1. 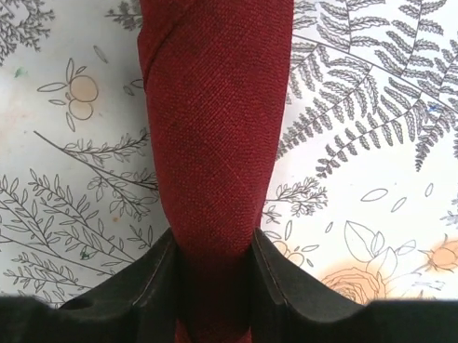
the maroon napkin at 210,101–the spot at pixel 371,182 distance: 4 in
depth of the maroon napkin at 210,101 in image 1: 4 in
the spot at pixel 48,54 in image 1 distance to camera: 5 in
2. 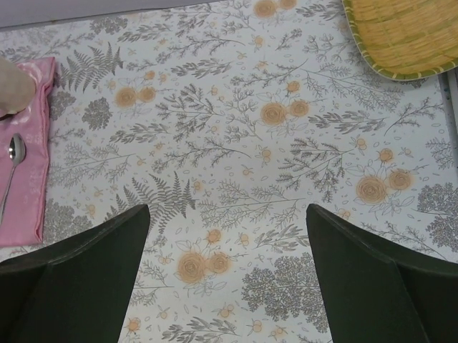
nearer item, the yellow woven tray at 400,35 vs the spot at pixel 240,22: The yellow woven tray at 400,35
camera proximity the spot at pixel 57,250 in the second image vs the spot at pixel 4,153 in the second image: The spot at pixel 57,250 in the second image
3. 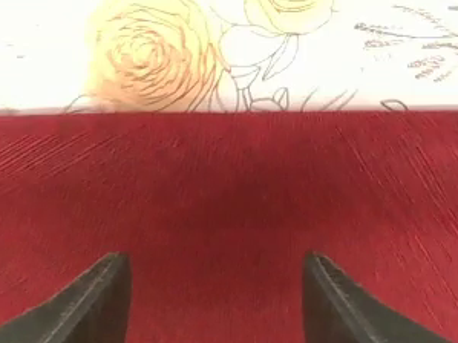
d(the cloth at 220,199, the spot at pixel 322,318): 2 in
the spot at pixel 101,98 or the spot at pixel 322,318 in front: The spot at pixel 322,318
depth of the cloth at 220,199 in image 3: 6 in
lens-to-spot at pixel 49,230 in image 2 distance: 18 in
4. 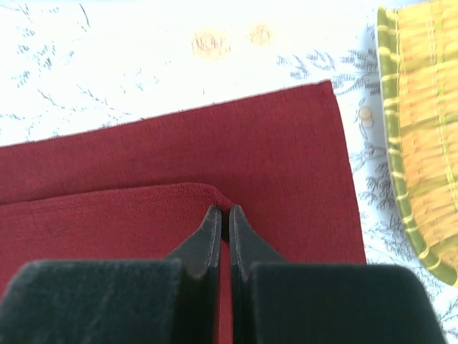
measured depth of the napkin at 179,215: 9 in
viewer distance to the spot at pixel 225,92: 9 in
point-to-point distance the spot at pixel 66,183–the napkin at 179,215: 4 in
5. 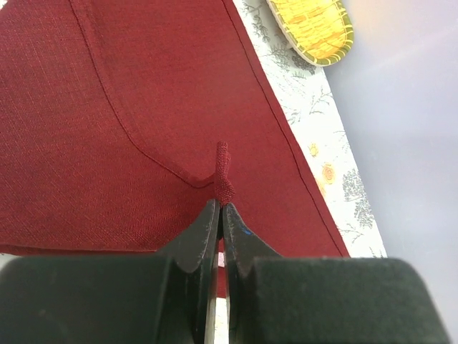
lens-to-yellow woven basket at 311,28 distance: 16 in
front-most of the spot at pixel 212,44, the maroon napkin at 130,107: The maroon napkin at 130,107
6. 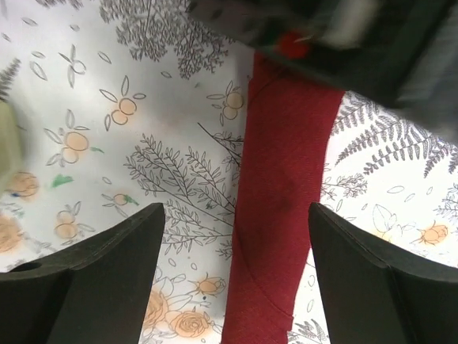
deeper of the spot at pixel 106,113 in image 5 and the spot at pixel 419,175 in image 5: The spot at pixel 419,175 in image 5
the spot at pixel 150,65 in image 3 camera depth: 6 in
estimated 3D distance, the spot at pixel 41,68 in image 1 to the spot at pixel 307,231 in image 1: 5 in
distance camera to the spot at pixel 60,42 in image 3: 6 in
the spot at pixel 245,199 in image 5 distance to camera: 11 in
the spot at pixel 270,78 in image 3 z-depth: 6 in
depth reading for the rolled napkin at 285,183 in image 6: 7 in
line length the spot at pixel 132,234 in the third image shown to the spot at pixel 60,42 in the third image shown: 2 in
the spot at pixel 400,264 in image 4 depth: 9 in
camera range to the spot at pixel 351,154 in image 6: 8 in
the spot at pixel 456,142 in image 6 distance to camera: 4 in
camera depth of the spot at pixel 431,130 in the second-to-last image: 15 in
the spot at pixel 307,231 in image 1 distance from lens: 6 in
